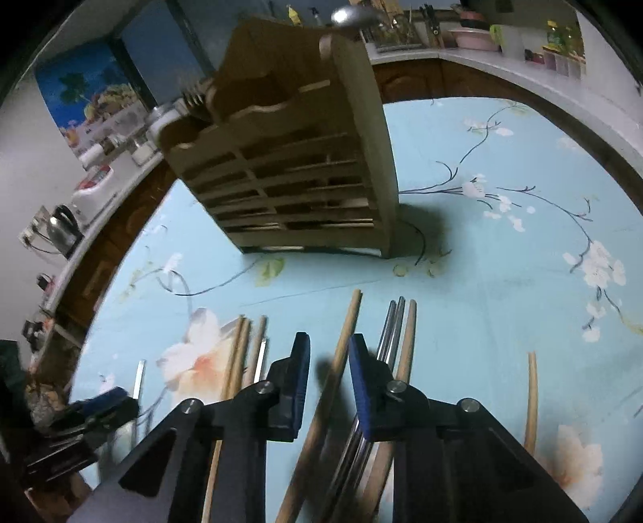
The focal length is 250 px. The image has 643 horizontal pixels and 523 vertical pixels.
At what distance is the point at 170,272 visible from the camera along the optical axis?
0.253m

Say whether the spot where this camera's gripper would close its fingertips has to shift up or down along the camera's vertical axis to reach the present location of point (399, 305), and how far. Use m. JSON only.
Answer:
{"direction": "up", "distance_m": 0.019}

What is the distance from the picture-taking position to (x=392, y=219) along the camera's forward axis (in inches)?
6.54

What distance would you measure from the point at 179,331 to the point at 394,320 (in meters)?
0.181

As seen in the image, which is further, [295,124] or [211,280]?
[211,280]

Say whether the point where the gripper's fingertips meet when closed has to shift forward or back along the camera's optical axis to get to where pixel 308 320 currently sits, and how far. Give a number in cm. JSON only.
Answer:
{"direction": "forward", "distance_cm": 2.6}

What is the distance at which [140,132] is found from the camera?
115.7 centimetres

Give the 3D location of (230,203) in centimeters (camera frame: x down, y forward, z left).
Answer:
(-5.4, 16.9, 7.2)

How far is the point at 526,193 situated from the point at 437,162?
95mm

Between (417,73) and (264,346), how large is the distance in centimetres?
117.5

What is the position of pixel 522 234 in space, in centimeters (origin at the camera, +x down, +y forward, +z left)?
(-2.9, 13.4, -14.0)

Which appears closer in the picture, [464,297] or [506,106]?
[464,297]

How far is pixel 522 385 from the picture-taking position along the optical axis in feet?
0.284

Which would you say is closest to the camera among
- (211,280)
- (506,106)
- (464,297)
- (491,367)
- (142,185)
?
(491,367)

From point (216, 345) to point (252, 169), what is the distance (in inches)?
4.98

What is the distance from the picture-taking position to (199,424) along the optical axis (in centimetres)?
6.1

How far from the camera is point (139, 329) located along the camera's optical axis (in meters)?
0.214

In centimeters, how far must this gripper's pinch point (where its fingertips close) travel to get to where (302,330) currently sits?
2.9

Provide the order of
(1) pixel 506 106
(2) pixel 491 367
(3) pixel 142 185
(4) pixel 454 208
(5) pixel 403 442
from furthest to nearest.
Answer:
(3) pixel 142 185
(1) pixel 506 106
(4) pixel 454 208
(2) pixel 491 367
(5) pixel 403 442

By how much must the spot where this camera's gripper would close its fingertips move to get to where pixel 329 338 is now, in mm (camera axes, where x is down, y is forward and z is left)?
(0, 14, 0)

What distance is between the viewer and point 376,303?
5.78 inches

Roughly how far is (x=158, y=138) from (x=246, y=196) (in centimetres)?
8.7

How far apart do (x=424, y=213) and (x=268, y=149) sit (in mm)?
123

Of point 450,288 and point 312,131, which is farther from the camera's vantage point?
point 450,288

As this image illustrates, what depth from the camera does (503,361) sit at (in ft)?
0.323

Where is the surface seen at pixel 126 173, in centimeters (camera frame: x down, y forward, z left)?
(-70.7, 118.4, 139.0)

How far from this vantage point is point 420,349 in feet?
0.396
